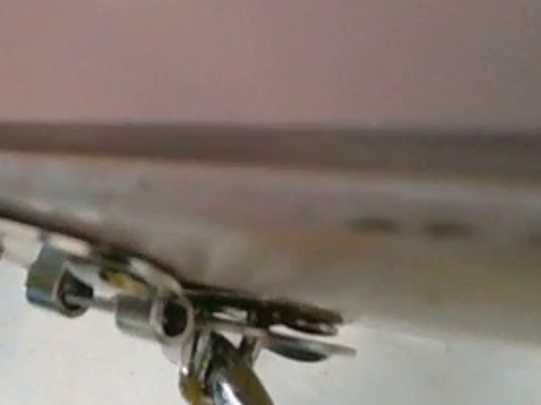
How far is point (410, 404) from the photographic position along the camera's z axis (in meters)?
0.112

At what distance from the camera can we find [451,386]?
0.110 metres

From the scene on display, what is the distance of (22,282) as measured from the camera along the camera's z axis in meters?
0.175

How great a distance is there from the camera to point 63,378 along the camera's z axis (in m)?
0.159

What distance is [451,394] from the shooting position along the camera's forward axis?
0.109 metres

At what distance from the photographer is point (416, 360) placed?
0.114 meters

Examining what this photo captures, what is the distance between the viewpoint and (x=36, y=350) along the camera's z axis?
166 mm

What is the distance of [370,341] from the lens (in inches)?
4.69
